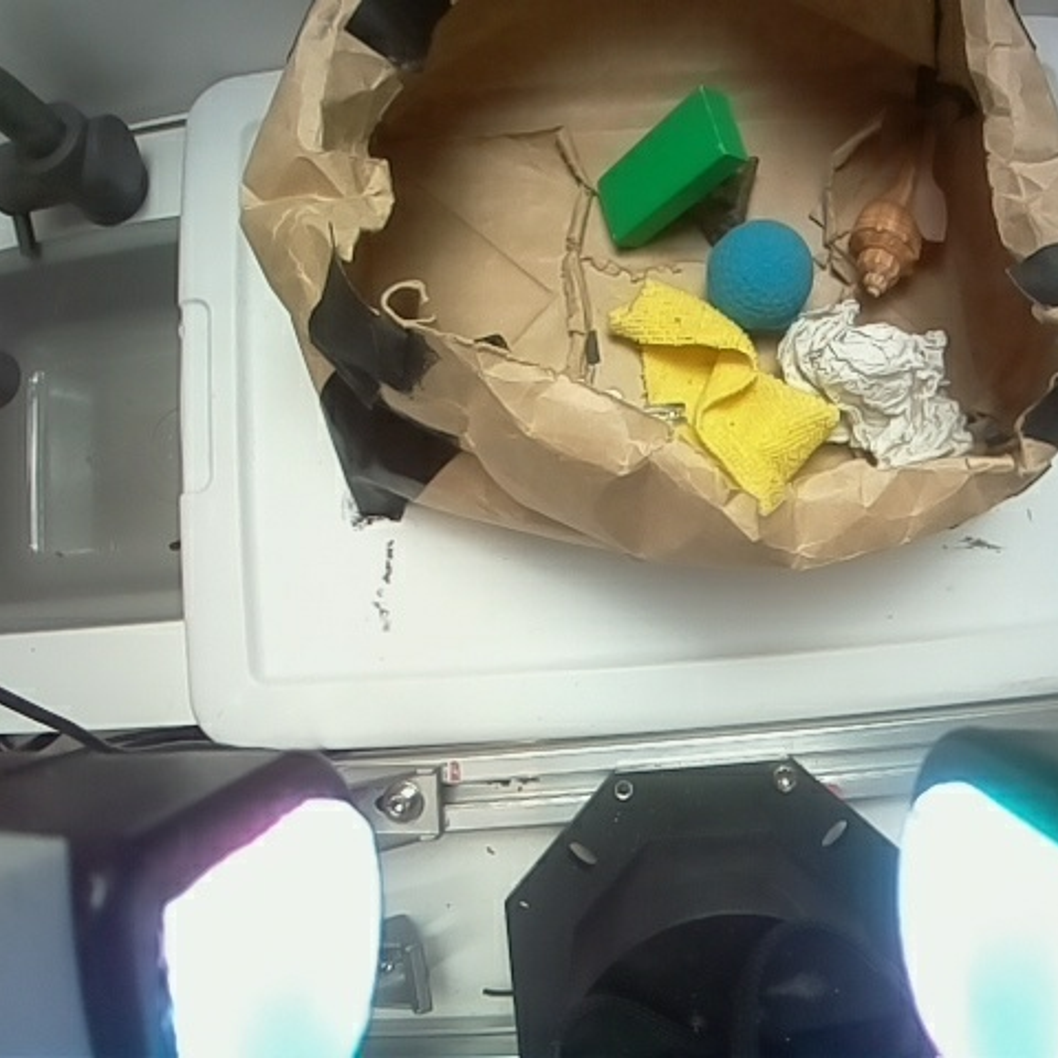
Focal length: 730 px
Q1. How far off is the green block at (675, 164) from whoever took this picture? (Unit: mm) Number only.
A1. 273

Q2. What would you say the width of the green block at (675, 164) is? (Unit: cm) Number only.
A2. 3.5

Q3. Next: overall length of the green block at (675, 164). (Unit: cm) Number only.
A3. 6.4

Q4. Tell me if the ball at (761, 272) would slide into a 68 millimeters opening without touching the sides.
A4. yes

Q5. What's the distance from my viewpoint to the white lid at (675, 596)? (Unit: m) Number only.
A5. 0.286

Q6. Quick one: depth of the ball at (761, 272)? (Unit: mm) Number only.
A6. 270

